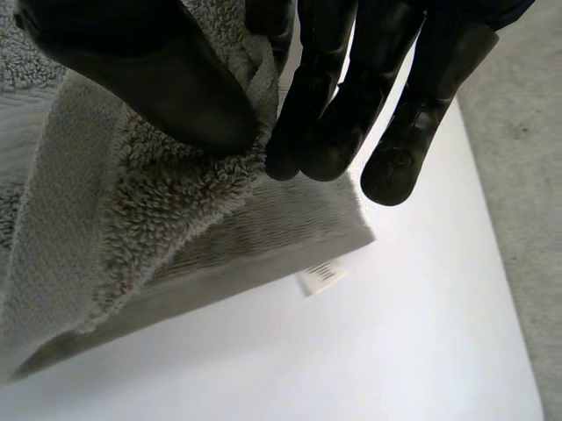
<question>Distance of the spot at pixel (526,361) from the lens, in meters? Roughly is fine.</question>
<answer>0.52 meters</answer>
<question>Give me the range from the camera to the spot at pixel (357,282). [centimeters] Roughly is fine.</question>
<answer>30 centimeters</answer>
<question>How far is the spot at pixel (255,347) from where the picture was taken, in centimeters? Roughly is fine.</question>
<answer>22 centimeters</answer>
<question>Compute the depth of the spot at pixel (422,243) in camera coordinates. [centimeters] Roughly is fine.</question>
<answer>39 centimeters</answer>
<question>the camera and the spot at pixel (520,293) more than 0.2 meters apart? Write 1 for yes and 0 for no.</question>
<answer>1</answer>
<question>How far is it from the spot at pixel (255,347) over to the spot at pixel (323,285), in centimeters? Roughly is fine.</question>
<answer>7 centimeters</answer>
